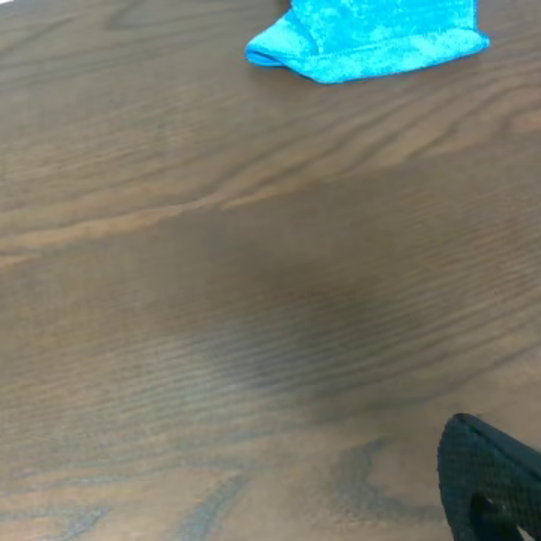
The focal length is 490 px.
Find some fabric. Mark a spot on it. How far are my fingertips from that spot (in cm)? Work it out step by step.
Where the fingertips would meet: at (200, 447), depth: about 9.5 cm
Fabric: at (341, 39), depth: about 40.7 cm
Forward = object depth - fingertip depth = 40.7 - 9.5 = 31.2 cm
Right of the fingertips: about 11.8 cm
Down from the fingertips: about -22.7 cm
Distance = sqrt(forward^2 + right^2 + down^2) = sqrt(31.2^2 + 11.8^2 + (-22.7)^2) = 40.3 cm
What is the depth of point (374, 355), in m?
0.294
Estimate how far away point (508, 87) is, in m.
0.383
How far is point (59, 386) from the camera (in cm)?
31.1
